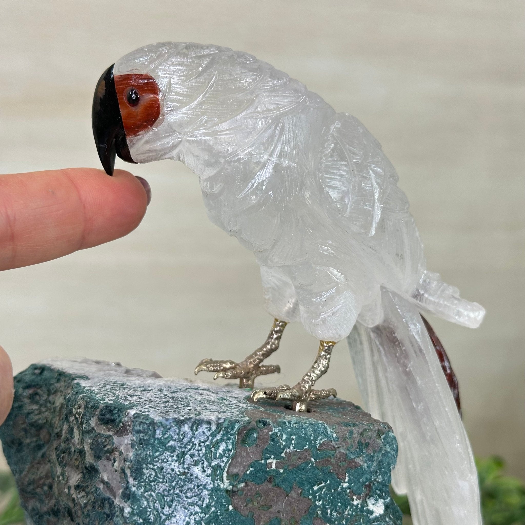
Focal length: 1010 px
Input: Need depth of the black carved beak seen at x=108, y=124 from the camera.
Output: Its depth is about 19.2 cm.
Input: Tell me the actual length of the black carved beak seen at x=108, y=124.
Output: I'd guess 2.0 cm.
